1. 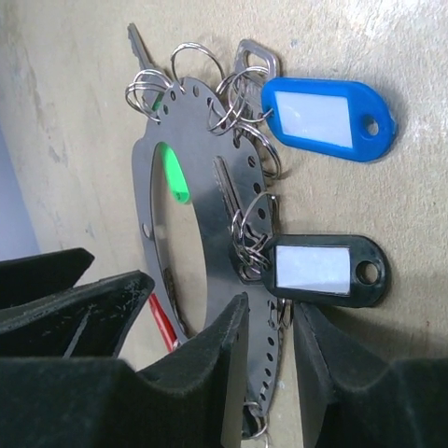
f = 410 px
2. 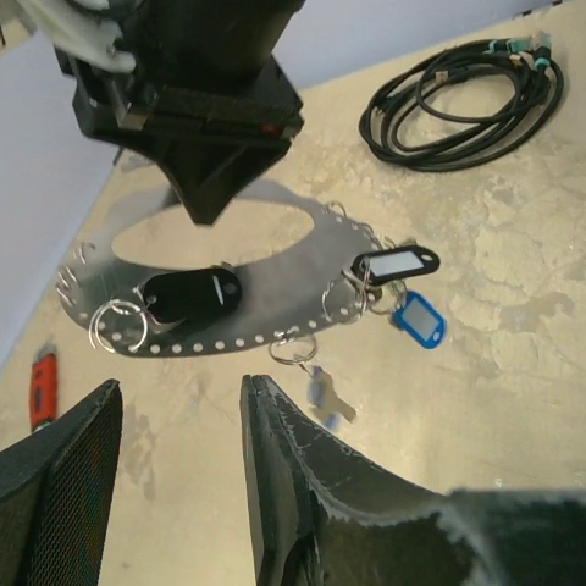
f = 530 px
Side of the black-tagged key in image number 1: right.
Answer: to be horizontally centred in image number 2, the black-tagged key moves right.
